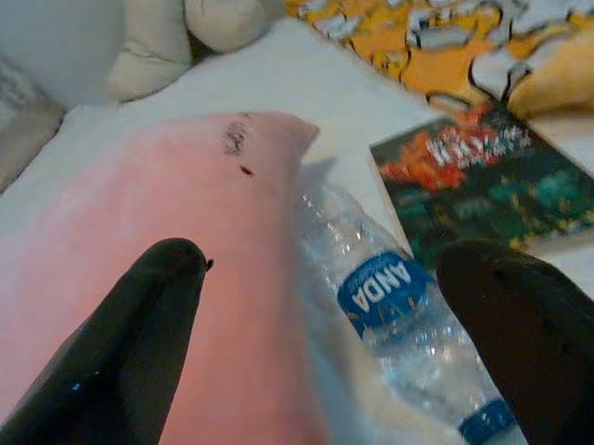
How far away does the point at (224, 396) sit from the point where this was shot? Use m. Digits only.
0.143

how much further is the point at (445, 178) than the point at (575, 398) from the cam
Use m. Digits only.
0.273

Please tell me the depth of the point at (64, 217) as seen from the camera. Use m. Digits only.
0.227

